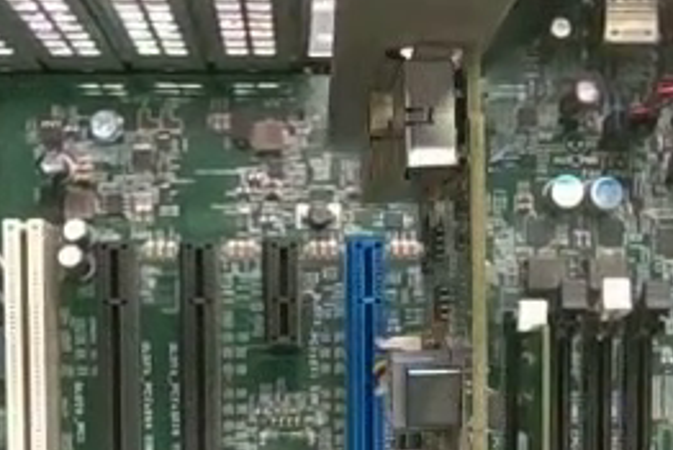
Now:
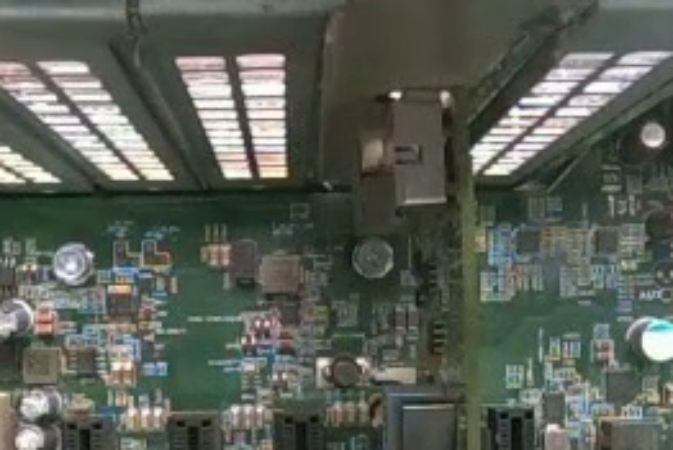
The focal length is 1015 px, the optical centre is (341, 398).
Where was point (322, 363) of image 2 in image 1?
[301, 209]
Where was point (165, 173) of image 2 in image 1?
[182, 47]
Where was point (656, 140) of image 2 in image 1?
[563, 31]
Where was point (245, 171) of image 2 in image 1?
[243, 47]
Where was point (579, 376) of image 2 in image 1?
[505, 224]
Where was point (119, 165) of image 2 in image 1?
[146, 32]
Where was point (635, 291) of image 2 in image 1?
[551, 157]
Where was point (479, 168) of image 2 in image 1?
hidden
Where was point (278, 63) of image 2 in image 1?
out of view
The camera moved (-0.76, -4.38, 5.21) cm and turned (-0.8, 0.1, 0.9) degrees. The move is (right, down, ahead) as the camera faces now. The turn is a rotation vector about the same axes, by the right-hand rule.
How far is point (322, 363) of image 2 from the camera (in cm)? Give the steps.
Match in image 1: (301, 209)
Lens distortion: small
Without the rotation = (301, 209) rotated by (0.8, -0.1, -0.9) degrees = (296, 195)
Parallax in y = 195 − 363 = -168 px
Pixels from centre = 195 − 398 = -203 px
Depth = (focal length × move down − pixels from centre × move ahead) ÷ parallax = (1015 × (-4.38) − (-203) × 5.21) ÷ (-168) = (-4445.7 − (-1057.63)) ÷ (-168) = -3388.07 ÷ (-168) = 20.2 cm
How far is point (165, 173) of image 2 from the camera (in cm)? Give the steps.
Match in image 1: (182, 47)
Lens distortion: small
Without the rotation = (182, 47) rotated by (0.8, -0.1, -0.9) degrees = (174, 34)
Parallax in y = 34 − 173 = -139 px
Pixels from centre = 34 − 398 = -364 px
Depth = (focal length × move down − pixels from centre × move ahead) ÷ parallax = (1015 × (-4.38) − (-364) × 5.21) ÷ (-139) = (-4445.7 − (-1896.44)) ÷ (-139) = -2549.26 ÷ (-139) = 18.3 cm
